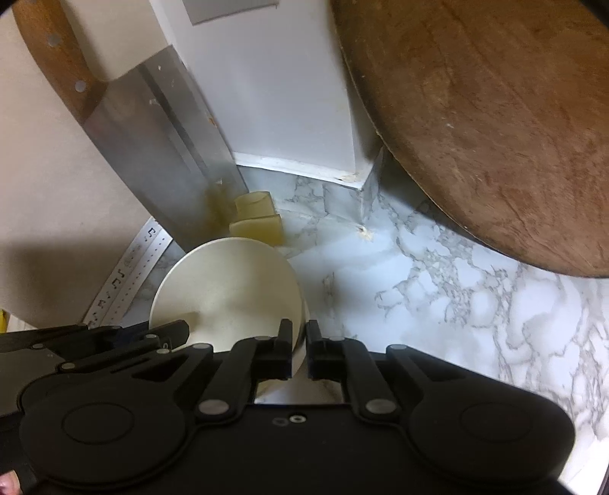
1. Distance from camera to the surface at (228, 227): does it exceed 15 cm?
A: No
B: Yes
B: Yes
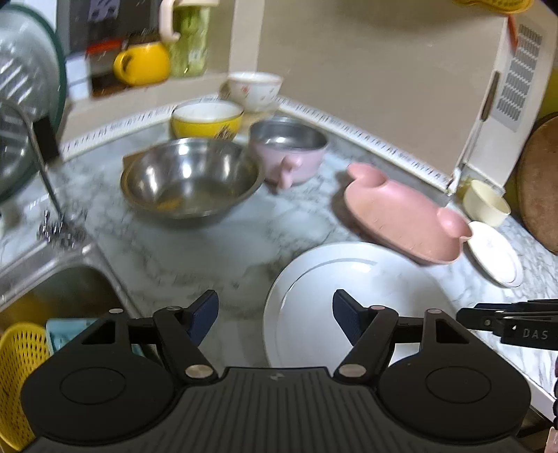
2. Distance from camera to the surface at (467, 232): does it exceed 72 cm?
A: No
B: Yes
A: No
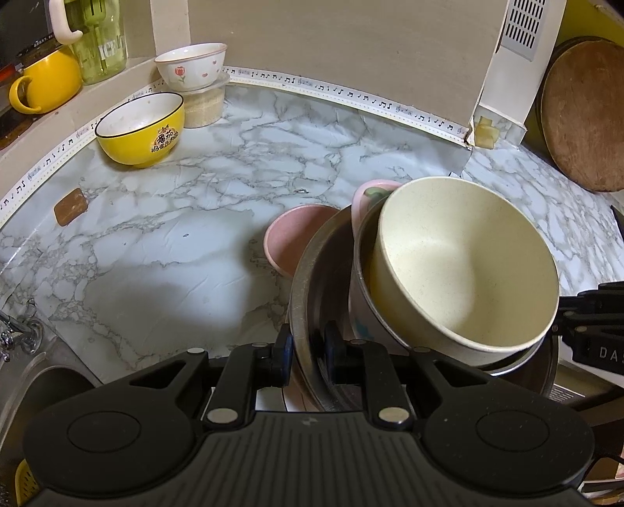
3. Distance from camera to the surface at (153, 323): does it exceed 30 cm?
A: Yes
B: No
B: No
